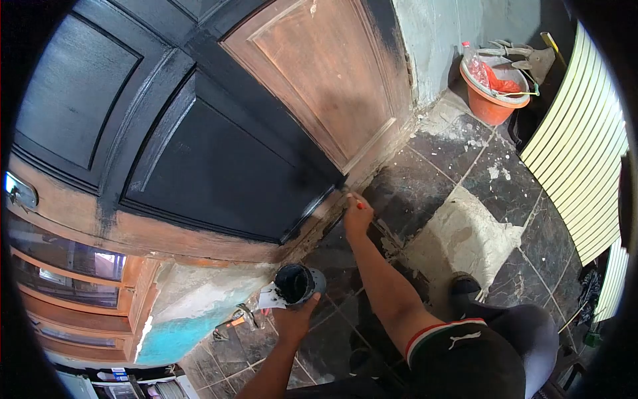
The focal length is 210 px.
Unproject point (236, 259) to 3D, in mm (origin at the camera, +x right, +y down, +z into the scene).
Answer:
(-266, 182, 597)

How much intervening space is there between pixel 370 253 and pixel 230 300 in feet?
2.143

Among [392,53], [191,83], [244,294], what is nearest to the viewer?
[191,83]

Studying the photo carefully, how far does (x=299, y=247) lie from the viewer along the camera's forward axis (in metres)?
0.793

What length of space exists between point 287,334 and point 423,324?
266mm

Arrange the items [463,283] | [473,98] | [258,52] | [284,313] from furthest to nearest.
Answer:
[473,98]
[463,283]
[284,313]
[258,52]

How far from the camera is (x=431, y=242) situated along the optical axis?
0.593 metres

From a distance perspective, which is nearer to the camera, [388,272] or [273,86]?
[273,86]

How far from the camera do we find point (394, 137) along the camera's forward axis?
72.3 cm

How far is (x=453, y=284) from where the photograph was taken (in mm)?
496

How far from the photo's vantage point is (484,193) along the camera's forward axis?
1.782ft

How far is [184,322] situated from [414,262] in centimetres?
97.1

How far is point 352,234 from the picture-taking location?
530 millimetres

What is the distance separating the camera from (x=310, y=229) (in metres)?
0.768

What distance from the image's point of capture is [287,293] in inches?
17.12

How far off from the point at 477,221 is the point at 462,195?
10.7cm

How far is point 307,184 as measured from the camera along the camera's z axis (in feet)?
1.974

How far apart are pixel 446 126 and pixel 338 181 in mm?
490

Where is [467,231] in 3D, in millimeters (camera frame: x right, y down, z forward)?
(486, 96, 544)

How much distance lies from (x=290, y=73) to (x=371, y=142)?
15.95 inches

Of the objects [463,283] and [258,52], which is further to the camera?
[463,283]

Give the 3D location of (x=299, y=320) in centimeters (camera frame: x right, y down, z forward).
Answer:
(-4.4, 24.2, 36.7)

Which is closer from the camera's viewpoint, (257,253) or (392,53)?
(392,53)
